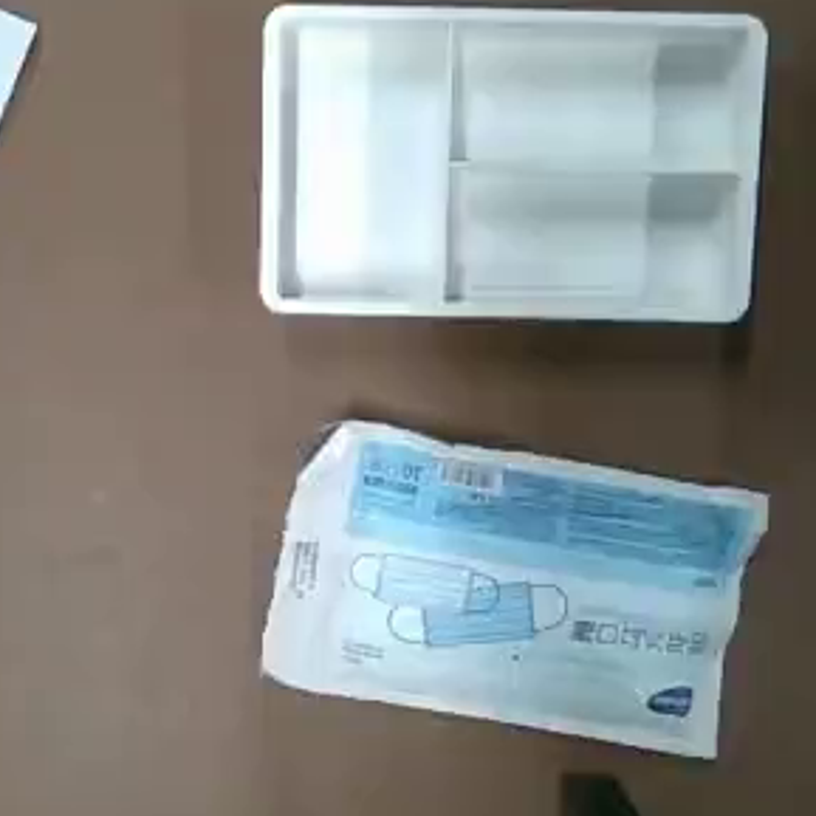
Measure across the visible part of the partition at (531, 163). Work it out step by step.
Actual size ~ 23.6 cm
Edge pixels: (264, 156), (758, 170)
Size in the image = sqrt((758 - 264)**2 + (170 - 156)**2) = 494 px
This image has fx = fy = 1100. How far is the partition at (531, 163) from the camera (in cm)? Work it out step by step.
Depth = focal length * actual size / size in the image = 1100 * 23.6 / 494 = 52.6 cm
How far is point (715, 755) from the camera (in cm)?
58.6
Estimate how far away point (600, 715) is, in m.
0.576
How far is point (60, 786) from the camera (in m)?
0.594
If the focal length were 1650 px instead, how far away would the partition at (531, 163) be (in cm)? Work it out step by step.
Depth = focal length * actual size / size in the image = 1650 * 23.6 / 494 = 78.8 cm
